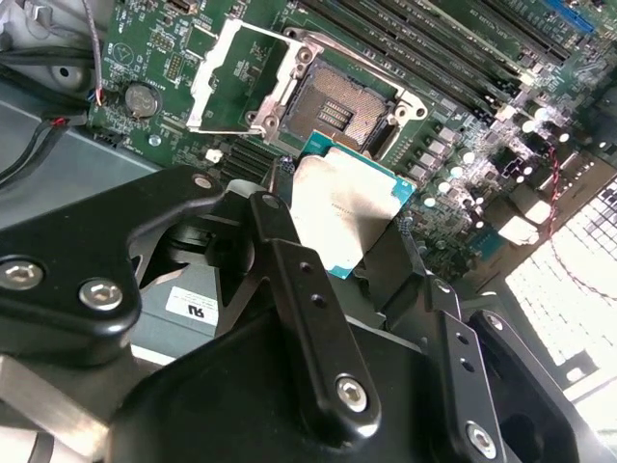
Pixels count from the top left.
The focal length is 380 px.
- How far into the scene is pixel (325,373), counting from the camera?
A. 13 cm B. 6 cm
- B
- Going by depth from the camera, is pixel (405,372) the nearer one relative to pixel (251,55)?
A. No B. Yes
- B
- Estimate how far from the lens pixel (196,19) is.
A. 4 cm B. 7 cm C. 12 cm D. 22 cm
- D
